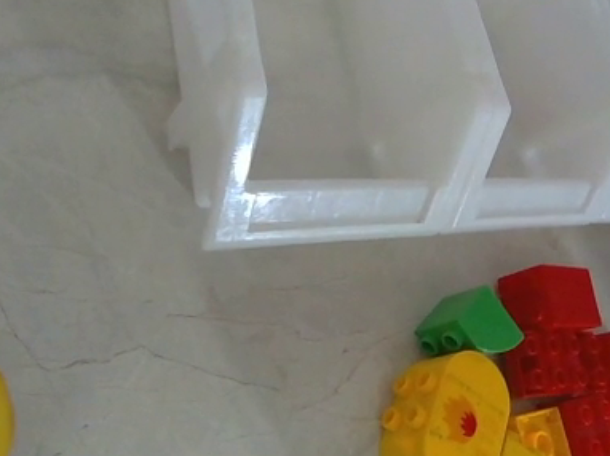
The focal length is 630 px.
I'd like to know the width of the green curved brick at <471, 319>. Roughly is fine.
43 mm
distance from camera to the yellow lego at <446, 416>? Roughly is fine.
257 mm
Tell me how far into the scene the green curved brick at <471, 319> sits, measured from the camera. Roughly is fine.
285 mm
